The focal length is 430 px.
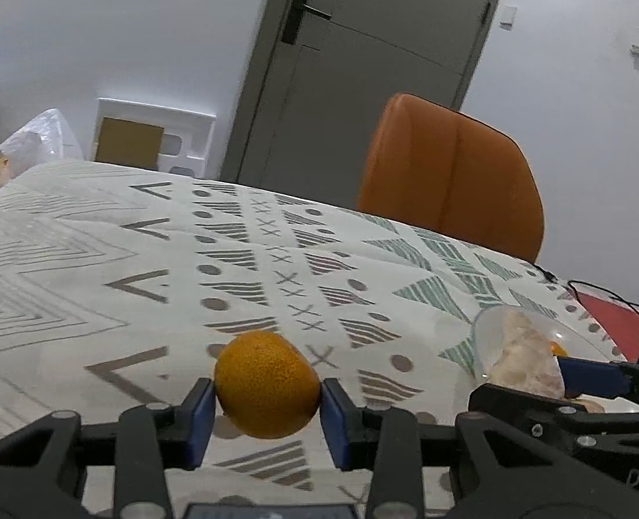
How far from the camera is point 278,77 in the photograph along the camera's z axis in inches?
60.02

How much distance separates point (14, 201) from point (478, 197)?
0.817 meters

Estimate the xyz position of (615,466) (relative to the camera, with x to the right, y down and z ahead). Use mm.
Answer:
(93, 60, 97)

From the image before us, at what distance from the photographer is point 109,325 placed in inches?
8.88

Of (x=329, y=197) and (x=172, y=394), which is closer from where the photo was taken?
(x=172, y=394)

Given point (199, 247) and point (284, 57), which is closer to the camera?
point (199, 247)

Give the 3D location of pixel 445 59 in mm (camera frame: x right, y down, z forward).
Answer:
(539, -831, 1605)

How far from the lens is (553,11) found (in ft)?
3.911

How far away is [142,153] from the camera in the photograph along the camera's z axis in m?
1.492

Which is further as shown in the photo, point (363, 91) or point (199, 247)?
point (363, 91)

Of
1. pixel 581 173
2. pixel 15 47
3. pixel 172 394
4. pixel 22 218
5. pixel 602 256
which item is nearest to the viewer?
pixel 172 394

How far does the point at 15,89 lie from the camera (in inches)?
50.32

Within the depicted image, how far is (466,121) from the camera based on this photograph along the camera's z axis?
0.848 m

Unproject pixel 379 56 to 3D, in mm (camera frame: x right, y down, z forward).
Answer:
(251, -795, 1554)

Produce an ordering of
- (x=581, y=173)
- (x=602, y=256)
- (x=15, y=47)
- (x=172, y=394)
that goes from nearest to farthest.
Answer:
1. (x=172, y=394)
2. (x=602, y=256)
3. (x=581, y=173)
4. (x=15, y=47)

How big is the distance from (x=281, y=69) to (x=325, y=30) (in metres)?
0.229

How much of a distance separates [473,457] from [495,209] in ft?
2.869

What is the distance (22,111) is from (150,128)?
21.92 inches

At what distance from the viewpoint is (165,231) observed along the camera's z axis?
34.4cm

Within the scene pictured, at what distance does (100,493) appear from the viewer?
0.467ft

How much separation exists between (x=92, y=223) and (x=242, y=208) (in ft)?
0.508

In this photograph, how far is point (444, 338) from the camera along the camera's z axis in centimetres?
33.2

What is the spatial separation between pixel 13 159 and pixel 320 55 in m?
1.193
